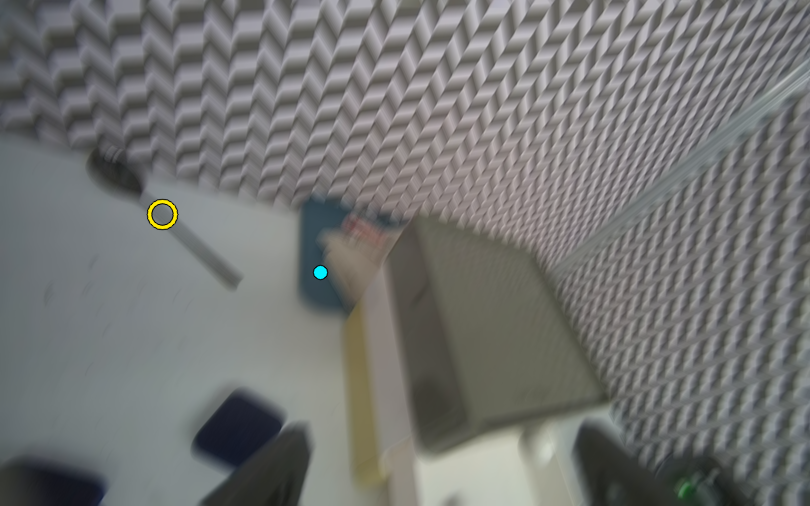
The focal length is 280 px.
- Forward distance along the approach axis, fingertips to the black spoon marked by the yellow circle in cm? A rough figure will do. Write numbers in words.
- Twenty-seven centimetres
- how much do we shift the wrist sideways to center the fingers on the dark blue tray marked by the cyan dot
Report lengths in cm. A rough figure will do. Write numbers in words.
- Left by sixteen centimetres
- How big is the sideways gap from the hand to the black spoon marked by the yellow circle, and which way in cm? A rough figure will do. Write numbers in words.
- Left by thirty-two centimetres
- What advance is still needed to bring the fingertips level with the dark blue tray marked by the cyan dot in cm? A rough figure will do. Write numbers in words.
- Thirty-two centimetres
